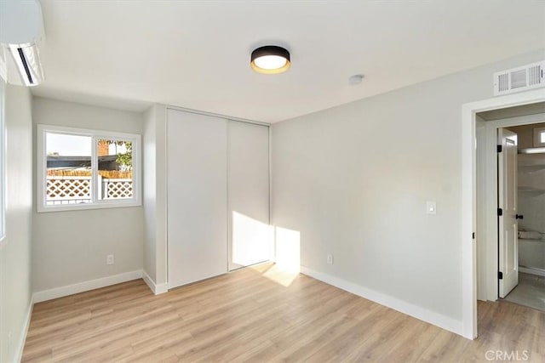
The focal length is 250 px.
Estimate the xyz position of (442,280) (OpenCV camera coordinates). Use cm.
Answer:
(170, 99, 253)

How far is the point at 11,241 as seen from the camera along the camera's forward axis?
1910 mm

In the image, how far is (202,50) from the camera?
6.47 feet

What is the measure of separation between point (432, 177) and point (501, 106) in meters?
0.81

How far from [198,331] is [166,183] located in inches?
72.8

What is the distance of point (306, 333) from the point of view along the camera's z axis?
2.43m

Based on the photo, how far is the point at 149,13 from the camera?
5.03ft

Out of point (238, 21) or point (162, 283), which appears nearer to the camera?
point (238, 21)

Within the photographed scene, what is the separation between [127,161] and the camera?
12.2ft

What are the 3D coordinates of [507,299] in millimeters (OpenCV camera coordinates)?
(2864, 1440, 3072)

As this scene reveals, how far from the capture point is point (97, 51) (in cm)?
199

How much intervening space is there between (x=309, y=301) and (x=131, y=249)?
2.65 m

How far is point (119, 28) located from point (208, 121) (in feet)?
6.86

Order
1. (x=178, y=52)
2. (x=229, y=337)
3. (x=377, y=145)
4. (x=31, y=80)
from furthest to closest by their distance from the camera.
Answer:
(x=377, y=145) > (x=229, y=337) > (x=178, y=52) > (x=31, y=80)

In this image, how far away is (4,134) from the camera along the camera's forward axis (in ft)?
5.64

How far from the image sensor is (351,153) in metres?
3.33

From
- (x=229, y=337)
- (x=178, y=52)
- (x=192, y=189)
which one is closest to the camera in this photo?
(x=178, y=52)

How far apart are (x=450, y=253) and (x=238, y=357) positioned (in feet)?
7.24

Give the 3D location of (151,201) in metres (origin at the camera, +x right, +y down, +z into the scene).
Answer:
(-1.66, 0.28, 3.46)

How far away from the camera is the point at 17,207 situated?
2.12 m

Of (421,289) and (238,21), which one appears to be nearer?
(238,21)

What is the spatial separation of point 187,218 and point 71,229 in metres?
1.45

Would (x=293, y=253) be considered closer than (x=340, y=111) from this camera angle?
No
